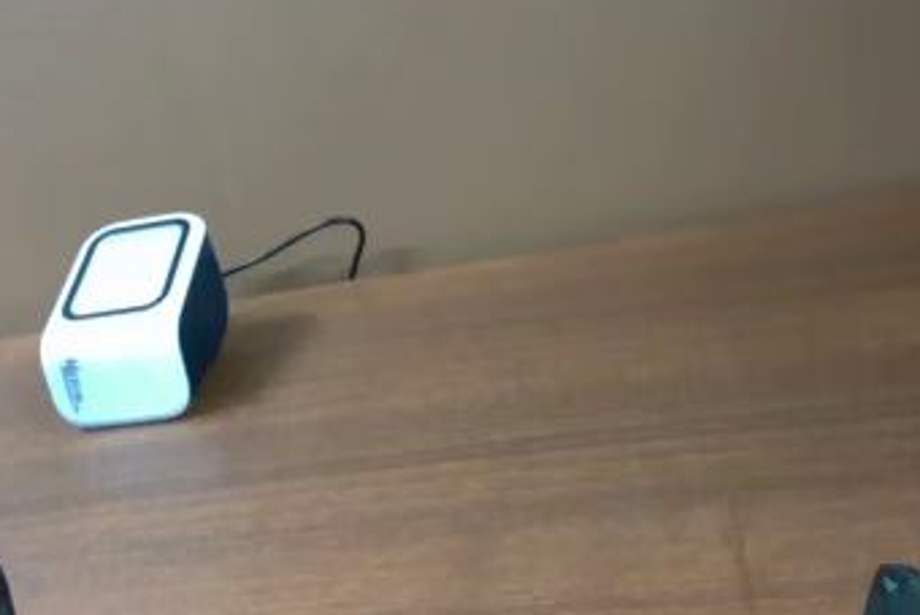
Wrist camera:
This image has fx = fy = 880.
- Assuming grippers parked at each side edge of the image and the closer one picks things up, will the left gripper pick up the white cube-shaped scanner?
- Yes
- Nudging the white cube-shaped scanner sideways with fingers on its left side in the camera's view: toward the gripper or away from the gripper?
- Toward the gripper
